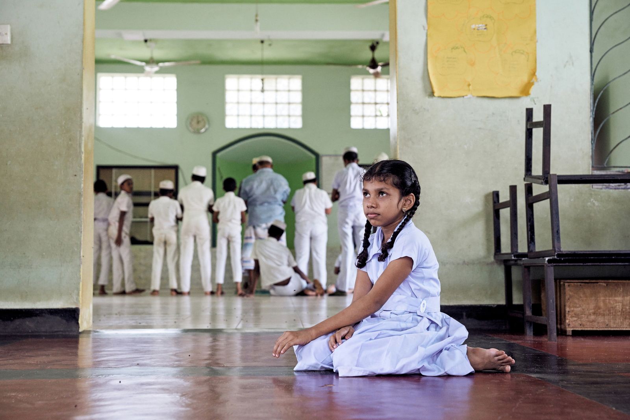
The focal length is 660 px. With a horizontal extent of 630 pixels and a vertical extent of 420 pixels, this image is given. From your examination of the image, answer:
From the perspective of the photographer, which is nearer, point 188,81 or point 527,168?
point 527,168

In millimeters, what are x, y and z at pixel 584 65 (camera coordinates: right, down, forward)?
(1637, -878, 3979)

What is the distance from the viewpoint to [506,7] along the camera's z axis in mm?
3998

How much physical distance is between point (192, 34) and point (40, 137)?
21.5 ft

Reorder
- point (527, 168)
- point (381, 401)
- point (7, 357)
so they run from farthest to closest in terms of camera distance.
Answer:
point (527, 168) → point (7, 357) → point (381, 401)

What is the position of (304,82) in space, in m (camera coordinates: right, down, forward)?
(-0.19, -2.43, 12.52)

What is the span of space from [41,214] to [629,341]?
3.25 m

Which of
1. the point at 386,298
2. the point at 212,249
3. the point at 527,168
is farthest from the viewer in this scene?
the point at 212,249

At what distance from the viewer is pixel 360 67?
12.0 meters

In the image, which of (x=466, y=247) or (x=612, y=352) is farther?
(x=466, y=247)

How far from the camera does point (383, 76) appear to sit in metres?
12.6

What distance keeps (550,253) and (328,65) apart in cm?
978

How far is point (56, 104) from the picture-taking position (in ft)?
12.7

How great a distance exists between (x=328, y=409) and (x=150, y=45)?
404 inches

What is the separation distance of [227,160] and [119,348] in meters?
10.0

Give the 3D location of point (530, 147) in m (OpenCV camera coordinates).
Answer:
(1.21, -0.35, 3.68)

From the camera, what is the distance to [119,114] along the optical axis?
40.9 ft

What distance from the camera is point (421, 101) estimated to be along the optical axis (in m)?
3.99

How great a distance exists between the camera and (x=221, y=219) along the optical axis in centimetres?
865

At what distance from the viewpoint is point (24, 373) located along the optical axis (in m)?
2.33

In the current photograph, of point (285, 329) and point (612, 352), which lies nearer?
point (612, 352)

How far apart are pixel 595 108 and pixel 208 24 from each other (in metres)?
6.71

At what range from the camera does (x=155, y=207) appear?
8.98m
